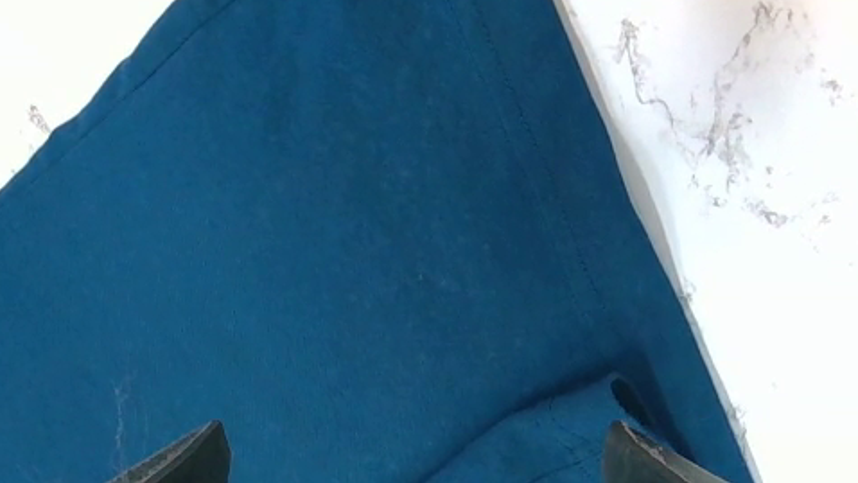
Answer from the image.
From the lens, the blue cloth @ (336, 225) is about twenty-three centimetres away.
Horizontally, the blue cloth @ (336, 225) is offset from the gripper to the left.
